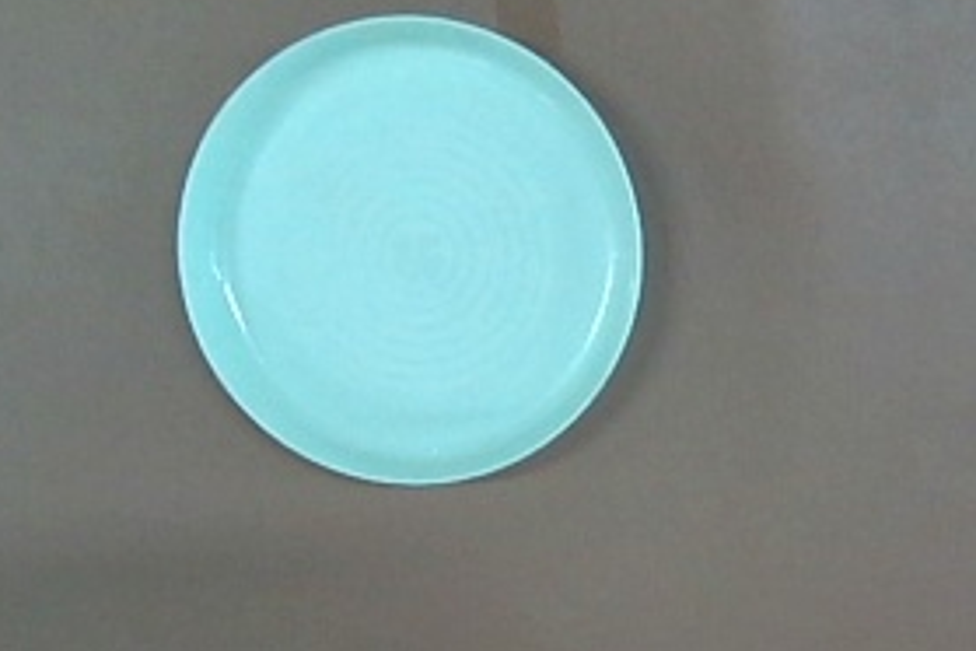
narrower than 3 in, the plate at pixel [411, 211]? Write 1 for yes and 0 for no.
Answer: 0
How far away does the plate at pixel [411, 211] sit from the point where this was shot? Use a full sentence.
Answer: The estimated depth of the plate at pixel [411, 211] from the camera is 551 mm.
